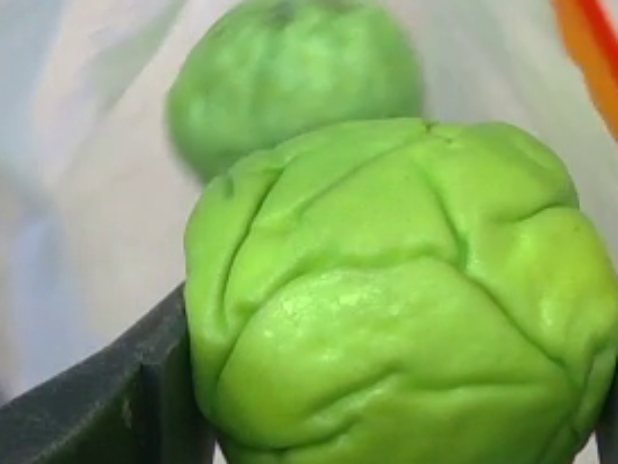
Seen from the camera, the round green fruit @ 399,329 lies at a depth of 11.1 cm.
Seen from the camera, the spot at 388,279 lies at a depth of 11.2 cm.
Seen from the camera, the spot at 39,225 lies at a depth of 36.8 cm.
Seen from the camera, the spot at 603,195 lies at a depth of 26.9 cm.
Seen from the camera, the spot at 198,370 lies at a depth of 12.3 cm.
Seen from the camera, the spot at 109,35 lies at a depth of 36.5 cm.
